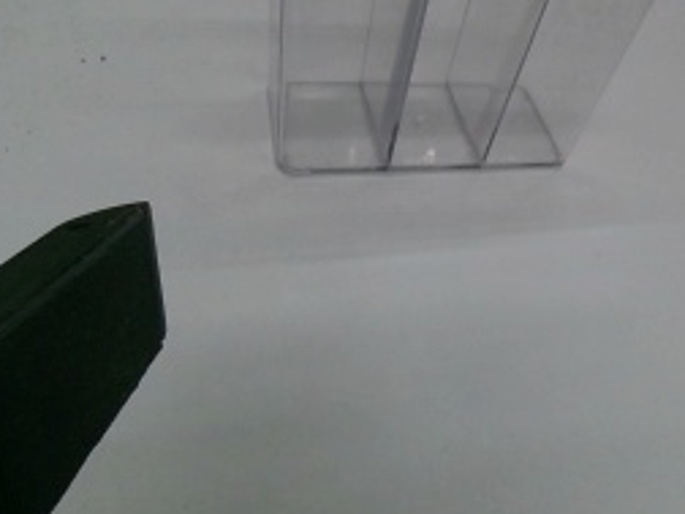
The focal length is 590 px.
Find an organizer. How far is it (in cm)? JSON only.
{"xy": [460, 1], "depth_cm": 18.7}
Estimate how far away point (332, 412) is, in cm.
17.1
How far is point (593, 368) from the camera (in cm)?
19.7
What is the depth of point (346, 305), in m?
0.195
